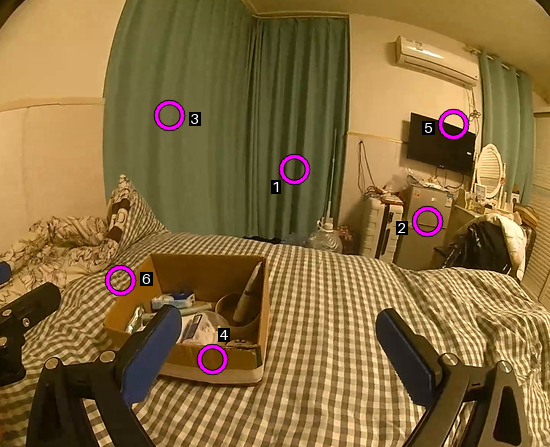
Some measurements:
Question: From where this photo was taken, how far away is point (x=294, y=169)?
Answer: Around 221 cm.

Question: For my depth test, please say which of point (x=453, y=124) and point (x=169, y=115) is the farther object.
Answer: My answer is point (x=453, y=124).

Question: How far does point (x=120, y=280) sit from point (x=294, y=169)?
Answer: approx 195 cm

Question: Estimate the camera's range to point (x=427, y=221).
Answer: Around 157 cm.

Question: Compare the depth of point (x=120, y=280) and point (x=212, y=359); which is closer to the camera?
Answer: Point (x=212, y=359) is closer.

